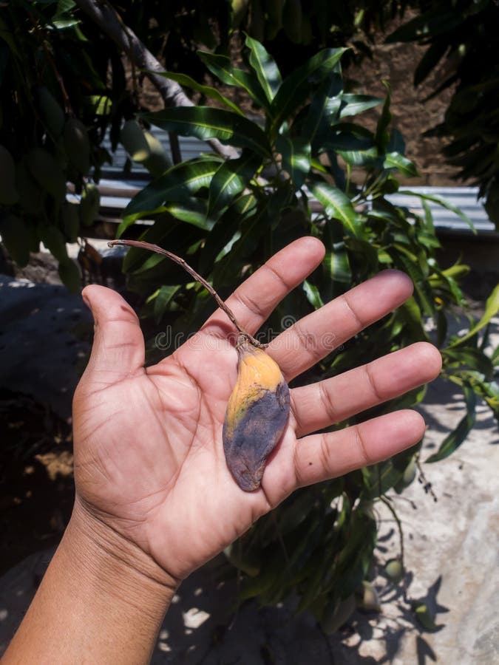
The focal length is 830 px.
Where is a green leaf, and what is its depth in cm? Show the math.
Pixel: (212, 127)
Edges: (141, 114), (267, 139)
Apparent span = √((267 - 141)² + (139 - 114)²) = 128 px
Actual span ≈ 12.5 cm
Depth = focal length · actual span / apparent span = 830 · 12.5 / 128 = 81.1 cm
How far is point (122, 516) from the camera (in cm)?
68.0
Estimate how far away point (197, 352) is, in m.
0.760
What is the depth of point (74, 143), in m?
0.901
